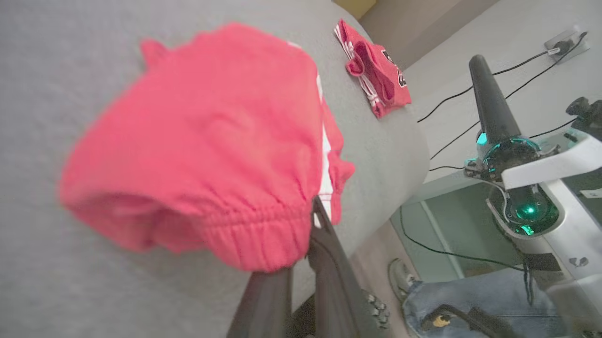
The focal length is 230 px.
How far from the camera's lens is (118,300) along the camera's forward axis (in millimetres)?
136

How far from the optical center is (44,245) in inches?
4.74

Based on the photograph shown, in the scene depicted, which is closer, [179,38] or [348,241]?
[179,38]

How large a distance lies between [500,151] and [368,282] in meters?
0.594

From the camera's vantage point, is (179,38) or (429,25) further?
(429,25)

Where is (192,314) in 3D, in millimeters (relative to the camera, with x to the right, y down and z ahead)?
(-78, 97, 162)

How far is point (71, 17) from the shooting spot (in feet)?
0.536

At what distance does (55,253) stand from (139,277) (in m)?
0.047

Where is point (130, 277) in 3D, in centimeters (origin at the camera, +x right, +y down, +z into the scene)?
(-10.8, 6.3, 14.3)

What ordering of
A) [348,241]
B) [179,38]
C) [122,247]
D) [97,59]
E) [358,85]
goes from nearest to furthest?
[122,247] < [97,59] < [179,38] < [348,241] < [358,85]

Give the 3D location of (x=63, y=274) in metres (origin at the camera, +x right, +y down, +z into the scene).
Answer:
(-0.134, 0.054, 0.122)

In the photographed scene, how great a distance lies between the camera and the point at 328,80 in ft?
1.176

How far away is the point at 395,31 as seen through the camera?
775 millimetres

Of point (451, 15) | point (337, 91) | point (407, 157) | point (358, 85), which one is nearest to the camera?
point (337, 91)

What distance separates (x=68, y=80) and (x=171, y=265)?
5.74 inches

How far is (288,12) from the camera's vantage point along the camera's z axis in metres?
0.369

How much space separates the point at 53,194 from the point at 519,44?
1169 millimetres

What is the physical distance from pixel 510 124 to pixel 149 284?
349mm

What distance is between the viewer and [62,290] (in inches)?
4.75

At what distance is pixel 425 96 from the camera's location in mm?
983

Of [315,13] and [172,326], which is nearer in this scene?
[172,326]

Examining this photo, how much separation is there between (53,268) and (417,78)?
119.1 cm

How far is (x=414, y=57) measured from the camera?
2.972ft
